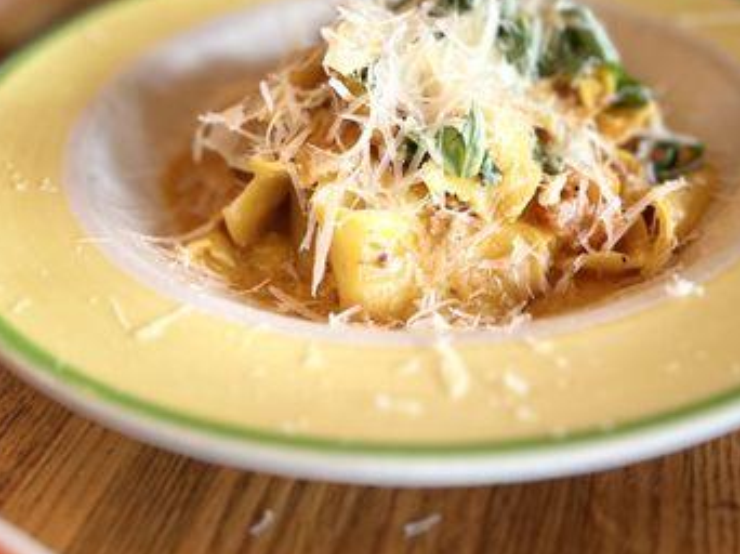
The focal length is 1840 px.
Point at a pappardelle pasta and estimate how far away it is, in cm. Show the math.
Location: (446, 165)
Edges: (217, 191), (693, 139)
Apparent span = sqrt((693 - 217)^2 + (191 - 139)^2) = 479 px
Physical span: about 12.8 cm
Distance from the camera = focal length * physical span / apparent span = 1840 * 12.8 / 479 = 49.2 cm
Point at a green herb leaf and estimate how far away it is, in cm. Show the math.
Location: (576, 44)
Edges: (544, 76), (598, 22)
Apparent span = sqrt((598 - 544)^2 + (76 - 22)^2) = 76 px
Physical span: about 2.2 cm
Distance from the camera = focal length * physical span / apparent span = 1840 * 2.2 / 76 = 53.3 cm
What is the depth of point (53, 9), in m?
0.673
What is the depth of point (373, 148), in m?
0.487
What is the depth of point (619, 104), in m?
0.535
